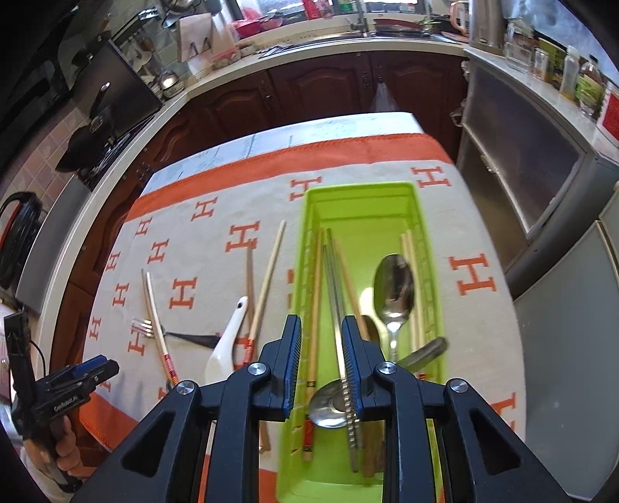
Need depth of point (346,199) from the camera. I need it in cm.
About 25.4 cm
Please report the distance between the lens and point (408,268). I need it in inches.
About 8.1 in
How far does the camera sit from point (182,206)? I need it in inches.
About 14.8 in
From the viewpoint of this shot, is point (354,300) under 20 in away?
Yes
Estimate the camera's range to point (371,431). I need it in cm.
About 15.4 cm
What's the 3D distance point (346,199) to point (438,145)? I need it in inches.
About 8.9 in
